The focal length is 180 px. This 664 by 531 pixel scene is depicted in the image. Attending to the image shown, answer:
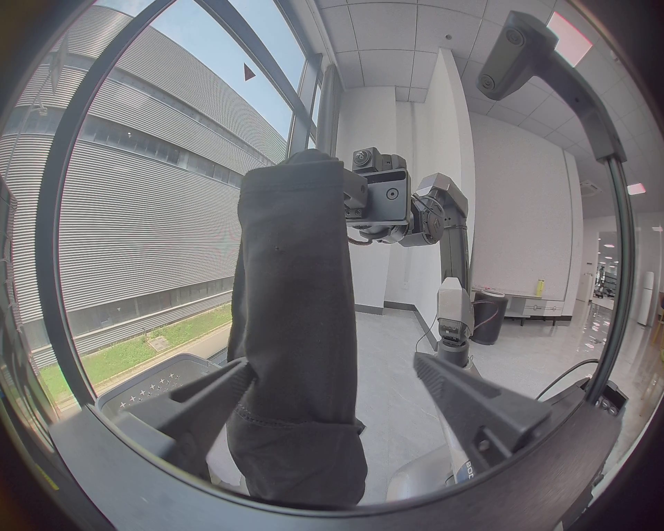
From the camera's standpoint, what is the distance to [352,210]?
179 millimetres

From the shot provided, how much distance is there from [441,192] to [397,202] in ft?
0.817

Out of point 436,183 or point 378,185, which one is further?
point 436,183

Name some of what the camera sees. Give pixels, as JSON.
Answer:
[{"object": "garment", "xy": [294, 311]}]

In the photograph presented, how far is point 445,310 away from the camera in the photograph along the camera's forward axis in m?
0.375

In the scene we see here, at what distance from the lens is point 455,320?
1.173 feet

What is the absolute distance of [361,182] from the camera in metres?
0.157

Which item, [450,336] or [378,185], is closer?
[378,185]

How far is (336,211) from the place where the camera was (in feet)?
0.328

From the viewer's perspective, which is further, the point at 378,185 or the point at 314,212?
the point at 378,185

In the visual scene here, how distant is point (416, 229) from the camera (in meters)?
0.270

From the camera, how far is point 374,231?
213 mm

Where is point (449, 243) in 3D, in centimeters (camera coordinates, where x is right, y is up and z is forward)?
(27.8, 5.0, 36.9)

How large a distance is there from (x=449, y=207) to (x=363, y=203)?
0.991 feet

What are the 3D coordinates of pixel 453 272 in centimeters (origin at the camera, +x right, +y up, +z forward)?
(28.9, -1.6, 36.9)

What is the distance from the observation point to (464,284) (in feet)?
1.156

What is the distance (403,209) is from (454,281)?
1.052ft

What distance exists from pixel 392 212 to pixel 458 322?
35.9cm
